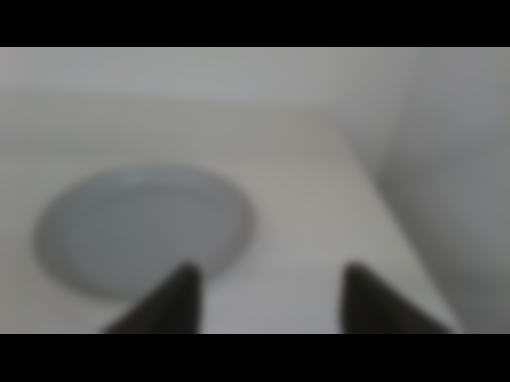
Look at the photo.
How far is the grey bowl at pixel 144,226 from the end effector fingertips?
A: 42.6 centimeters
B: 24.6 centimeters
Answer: B
